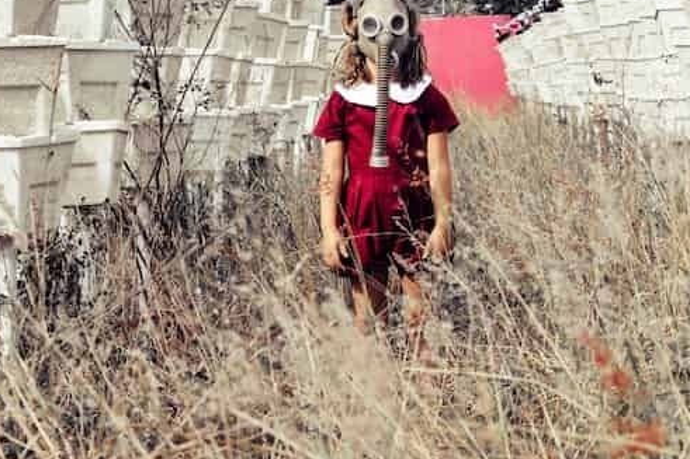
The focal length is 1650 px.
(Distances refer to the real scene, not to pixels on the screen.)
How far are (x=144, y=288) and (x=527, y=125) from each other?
23.8 ft

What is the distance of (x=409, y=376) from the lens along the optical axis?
3.38 metres

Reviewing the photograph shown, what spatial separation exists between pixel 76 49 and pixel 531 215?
1595 millimetres

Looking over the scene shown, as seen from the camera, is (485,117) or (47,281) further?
(485,117)

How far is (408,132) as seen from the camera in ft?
15.3

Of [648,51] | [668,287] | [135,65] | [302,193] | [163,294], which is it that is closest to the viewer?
[668,287]

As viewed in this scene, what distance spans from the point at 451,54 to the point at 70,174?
66.4 feet

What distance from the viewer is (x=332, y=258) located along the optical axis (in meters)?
4.47

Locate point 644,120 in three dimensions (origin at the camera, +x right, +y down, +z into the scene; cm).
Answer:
(178, -65, 972)

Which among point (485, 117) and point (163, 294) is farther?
point (485, 117)

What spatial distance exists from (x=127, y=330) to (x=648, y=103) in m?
6.18

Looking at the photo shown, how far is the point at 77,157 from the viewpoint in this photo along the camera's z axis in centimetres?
554

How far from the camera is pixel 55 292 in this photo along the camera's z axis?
4.92 meters

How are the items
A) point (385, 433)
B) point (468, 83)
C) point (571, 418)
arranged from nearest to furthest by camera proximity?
point (385, 433) < point (571, 418) < point (468, 83)

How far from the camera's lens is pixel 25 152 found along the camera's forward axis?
4540 mm

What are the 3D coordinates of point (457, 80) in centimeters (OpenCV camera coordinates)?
(173, -229, 2519)

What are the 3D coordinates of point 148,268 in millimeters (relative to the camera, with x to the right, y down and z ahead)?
(-556, 110, 4700)

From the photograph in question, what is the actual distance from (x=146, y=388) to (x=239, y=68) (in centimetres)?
567

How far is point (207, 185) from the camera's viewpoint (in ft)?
23.1

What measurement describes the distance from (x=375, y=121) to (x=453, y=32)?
70.4 ft

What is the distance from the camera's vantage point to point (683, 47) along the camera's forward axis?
7.44 m

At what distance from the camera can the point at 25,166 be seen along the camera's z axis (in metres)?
4.55
